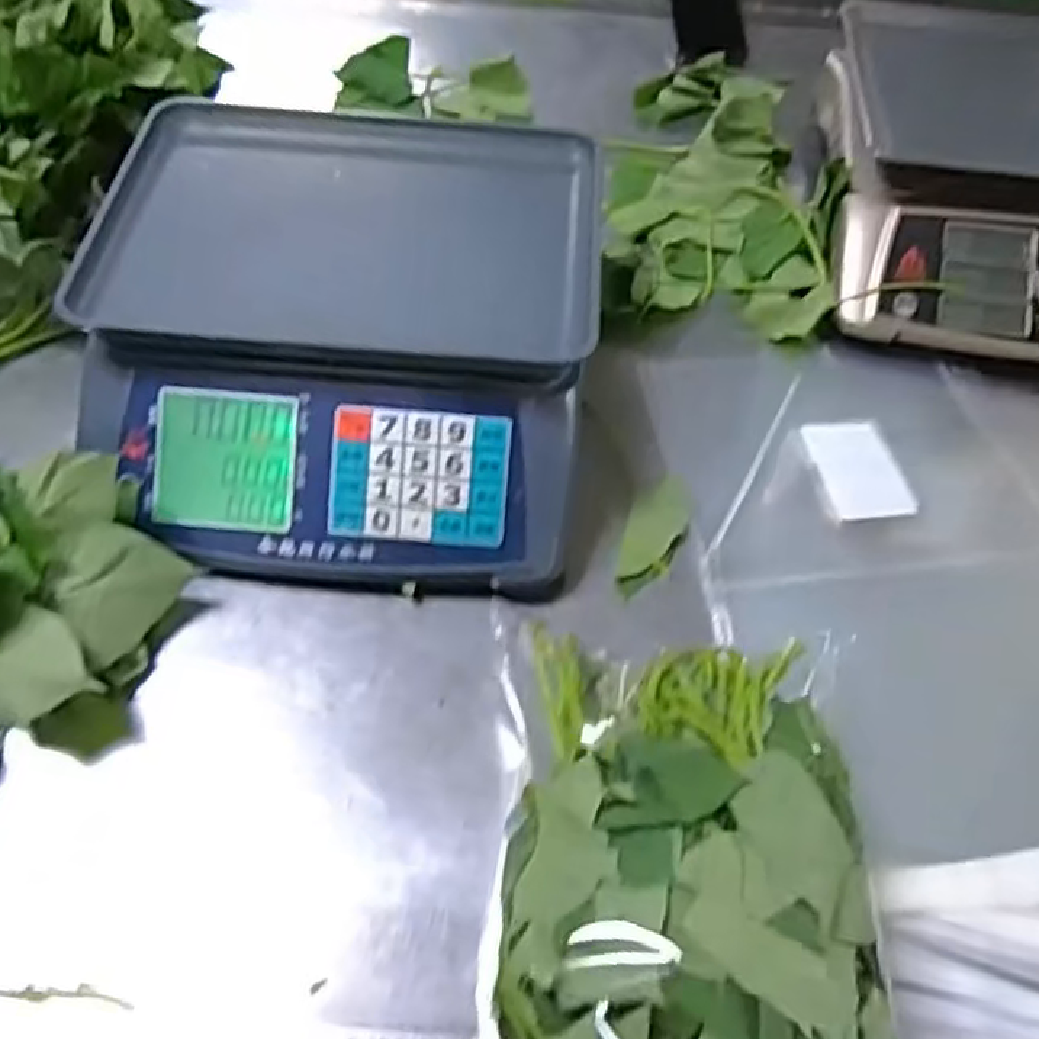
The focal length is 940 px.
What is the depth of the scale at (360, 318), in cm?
66.0
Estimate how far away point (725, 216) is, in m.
0.815
